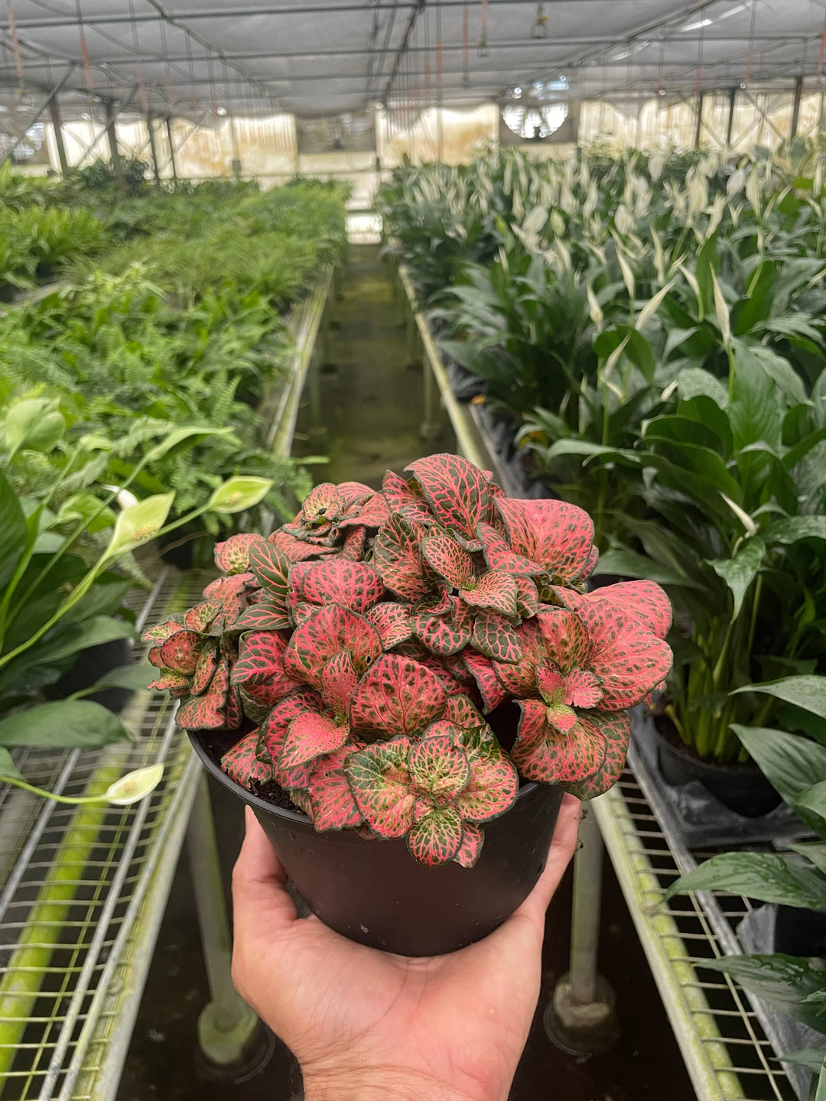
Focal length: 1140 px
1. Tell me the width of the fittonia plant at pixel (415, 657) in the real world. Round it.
8 in.
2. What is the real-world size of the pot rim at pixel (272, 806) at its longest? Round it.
6 in.
